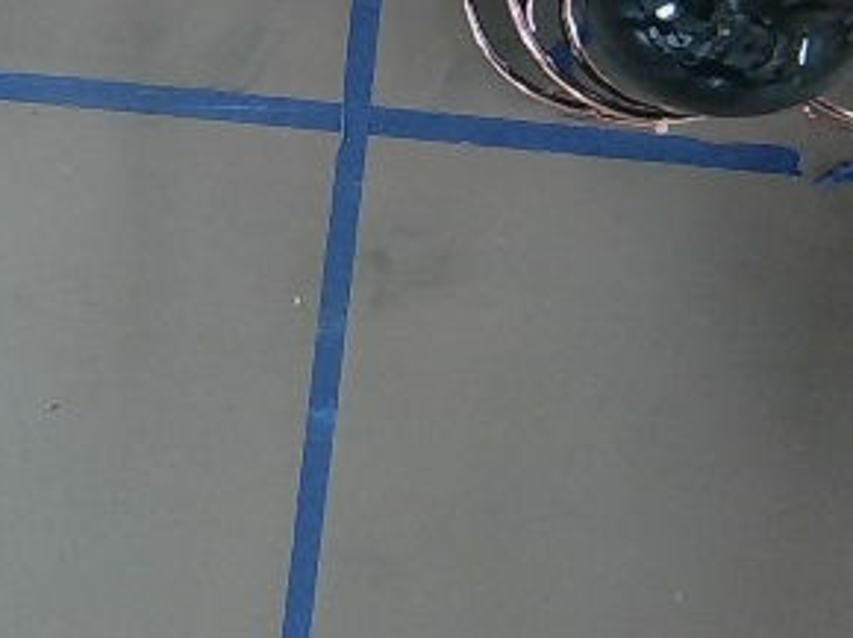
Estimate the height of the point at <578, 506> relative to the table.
0.0 inches

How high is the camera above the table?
18.2 inches

